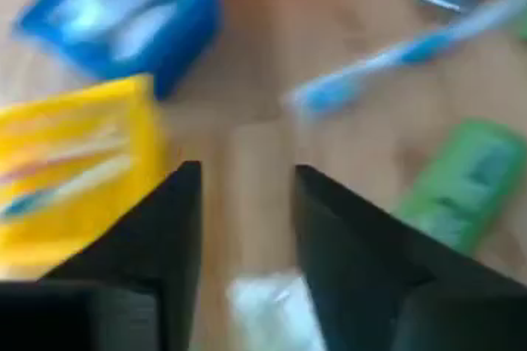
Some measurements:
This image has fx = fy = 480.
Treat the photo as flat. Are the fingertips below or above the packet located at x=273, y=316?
above
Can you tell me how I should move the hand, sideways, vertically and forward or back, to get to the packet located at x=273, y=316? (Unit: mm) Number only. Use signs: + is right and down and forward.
26, 129, 99
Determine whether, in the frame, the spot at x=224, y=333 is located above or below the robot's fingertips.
below
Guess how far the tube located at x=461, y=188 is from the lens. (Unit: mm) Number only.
233
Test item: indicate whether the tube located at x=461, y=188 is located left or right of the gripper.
right
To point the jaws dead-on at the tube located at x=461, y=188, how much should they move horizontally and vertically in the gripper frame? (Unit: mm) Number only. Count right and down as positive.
116, 60
